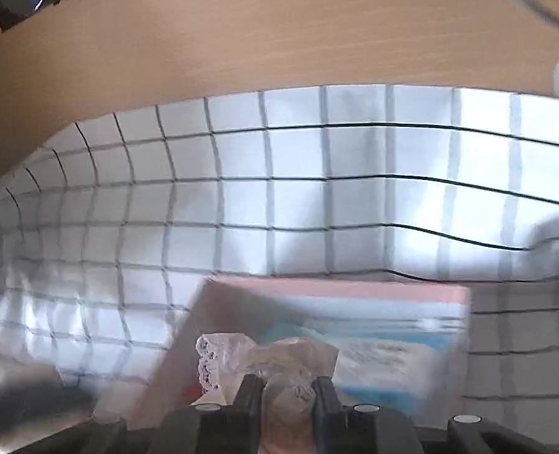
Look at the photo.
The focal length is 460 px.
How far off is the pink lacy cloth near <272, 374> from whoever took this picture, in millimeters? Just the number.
118
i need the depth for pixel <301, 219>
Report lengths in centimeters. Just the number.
36.0
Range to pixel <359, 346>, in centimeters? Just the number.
28.1
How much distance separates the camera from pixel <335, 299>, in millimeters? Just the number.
307
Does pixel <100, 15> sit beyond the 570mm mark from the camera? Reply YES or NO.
NO
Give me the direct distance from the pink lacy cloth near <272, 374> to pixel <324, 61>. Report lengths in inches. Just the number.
10.0
